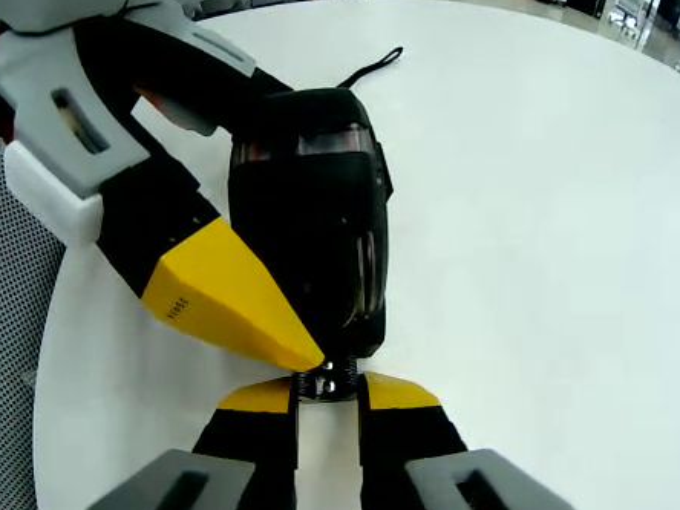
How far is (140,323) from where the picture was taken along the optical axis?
0.142m

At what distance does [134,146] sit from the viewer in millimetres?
65

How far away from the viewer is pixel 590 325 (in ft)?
0.435

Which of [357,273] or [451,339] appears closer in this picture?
[357,273]

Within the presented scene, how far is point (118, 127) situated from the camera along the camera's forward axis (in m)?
0.063

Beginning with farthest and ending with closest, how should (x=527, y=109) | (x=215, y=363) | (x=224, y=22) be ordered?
(x=224, y=22)
(x=527, y=109)
(x=215, y=363)

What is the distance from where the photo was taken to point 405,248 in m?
0.159

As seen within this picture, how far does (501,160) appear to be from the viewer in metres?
0.187

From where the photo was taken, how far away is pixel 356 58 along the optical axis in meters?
0.251

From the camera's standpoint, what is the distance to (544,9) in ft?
7.690

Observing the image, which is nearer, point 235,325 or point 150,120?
point 235,325

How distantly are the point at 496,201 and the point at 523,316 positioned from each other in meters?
0.070

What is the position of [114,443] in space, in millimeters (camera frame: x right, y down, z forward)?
(-109, 97, 111)

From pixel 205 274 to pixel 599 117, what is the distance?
1.137 ft

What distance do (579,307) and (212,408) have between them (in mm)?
188

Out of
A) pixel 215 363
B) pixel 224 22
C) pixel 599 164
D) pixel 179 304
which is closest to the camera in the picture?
pixel 179 304

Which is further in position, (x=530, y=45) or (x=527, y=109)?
(x=530, y=45)

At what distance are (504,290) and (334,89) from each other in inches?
4.80

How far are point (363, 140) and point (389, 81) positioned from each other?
0.187 m

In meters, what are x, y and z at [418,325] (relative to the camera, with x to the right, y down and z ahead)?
(0.035, 0.032, 0.141)

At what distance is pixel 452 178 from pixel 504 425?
13.8cm

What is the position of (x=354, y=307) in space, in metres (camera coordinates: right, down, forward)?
(0.004, 0.015, 0.093)

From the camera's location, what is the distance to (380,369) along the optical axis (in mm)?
132
